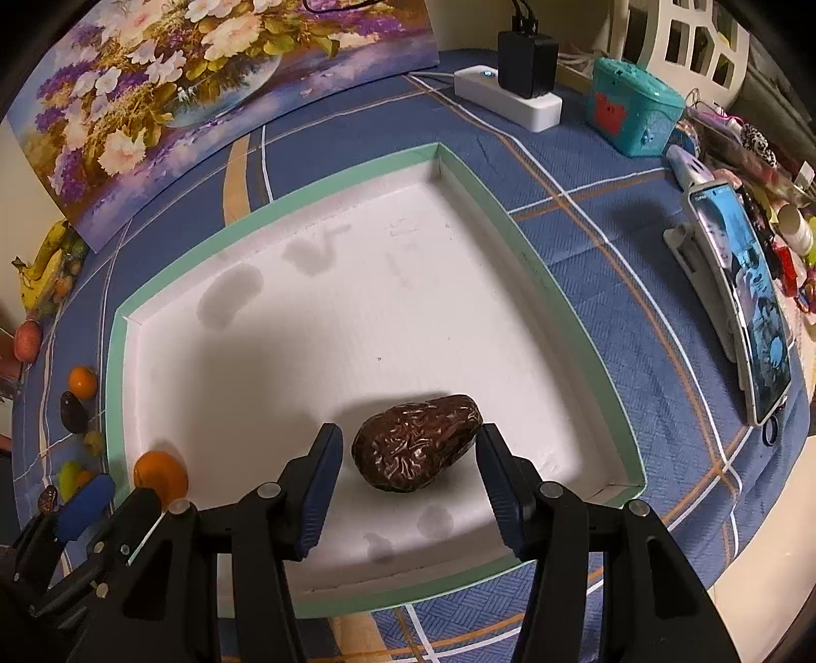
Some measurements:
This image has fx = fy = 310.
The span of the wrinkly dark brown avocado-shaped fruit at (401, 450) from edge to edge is 0.032 m.
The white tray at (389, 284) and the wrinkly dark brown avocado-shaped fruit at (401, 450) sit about 0.097 m from each other.
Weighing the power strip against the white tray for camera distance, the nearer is the white tray.
